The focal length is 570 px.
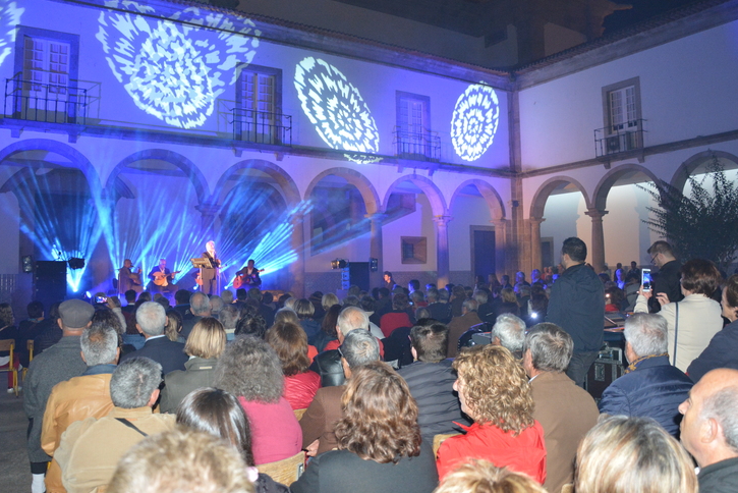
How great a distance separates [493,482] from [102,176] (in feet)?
42.8

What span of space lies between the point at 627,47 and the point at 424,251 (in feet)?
29.9

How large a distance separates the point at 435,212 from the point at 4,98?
11.1 m

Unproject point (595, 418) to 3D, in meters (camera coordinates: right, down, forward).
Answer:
(1.11, 0.84, 2.78)

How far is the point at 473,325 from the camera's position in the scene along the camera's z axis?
589 cm

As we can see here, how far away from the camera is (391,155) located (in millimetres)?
16323

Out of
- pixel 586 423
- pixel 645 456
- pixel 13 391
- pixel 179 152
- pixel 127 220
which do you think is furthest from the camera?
pixel 127 220

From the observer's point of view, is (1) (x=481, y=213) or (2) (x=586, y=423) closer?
(2) (x=586, y=423)

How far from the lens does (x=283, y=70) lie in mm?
14663

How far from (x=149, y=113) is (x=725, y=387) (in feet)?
44.0

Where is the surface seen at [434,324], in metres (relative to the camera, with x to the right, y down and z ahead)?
(0.43, 0.52, 3.79)

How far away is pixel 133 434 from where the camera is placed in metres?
2.34

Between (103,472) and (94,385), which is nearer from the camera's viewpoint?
(103,472)

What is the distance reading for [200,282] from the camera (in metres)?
13.3

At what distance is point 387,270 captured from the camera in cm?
1926

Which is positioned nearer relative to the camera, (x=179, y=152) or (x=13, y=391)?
(x=13, y=391)

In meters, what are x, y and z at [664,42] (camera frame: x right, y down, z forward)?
(7.80, -5.39, 14.77)

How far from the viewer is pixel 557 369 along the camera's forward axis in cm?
297

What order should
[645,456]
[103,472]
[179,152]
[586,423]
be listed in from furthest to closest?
1. [179,152]
2. [586,423]
3. [103,472]
4. [645,456]

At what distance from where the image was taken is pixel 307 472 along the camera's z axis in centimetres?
212

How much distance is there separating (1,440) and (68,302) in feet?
7.21

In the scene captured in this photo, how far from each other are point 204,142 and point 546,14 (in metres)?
13.2

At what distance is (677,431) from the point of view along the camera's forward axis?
2.83 metres
